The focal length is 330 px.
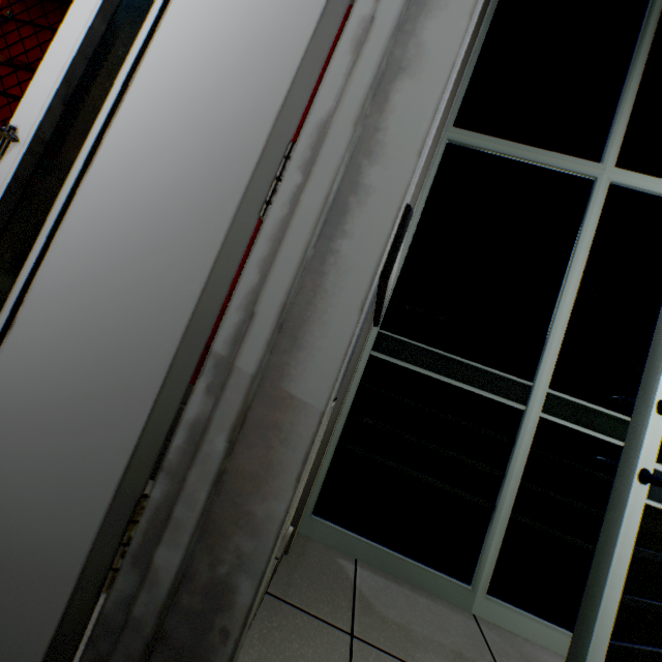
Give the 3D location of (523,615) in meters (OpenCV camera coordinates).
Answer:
(0.76, 1.13, 1.31)

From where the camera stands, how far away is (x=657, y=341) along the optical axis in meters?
1.07

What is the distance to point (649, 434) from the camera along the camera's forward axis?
1.01 m

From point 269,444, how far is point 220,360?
0.18 m

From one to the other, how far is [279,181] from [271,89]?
17 cm

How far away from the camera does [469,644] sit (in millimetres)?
1136

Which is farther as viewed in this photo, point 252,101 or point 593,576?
point 593,576

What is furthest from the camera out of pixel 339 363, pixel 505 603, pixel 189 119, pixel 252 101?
pixel 505 603

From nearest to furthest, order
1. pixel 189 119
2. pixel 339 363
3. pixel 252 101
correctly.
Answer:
pixel 339 363
pixel 252 101
pixel 189 119

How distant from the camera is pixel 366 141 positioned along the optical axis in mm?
664

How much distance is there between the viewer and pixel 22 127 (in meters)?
0.97

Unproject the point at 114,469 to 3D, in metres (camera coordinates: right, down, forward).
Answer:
(-0.36, 0.23, 0.56)

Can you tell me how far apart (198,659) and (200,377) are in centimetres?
47

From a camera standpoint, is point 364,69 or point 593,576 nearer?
point 364,69

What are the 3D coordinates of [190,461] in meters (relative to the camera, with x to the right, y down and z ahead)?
(-0.24, 0.23, 0.57)

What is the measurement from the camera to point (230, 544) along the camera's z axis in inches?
22.6

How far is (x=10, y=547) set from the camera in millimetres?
594

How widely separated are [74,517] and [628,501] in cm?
140

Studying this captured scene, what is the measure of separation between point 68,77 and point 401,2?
92 centimetres

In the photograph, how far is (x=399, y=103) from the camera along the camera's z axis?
67 cm

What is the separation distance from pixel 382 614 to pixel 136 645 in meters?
0.88

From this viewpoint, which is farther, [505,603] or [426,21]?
[505,603]

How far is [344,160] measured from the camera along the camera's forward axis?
25.3 inches
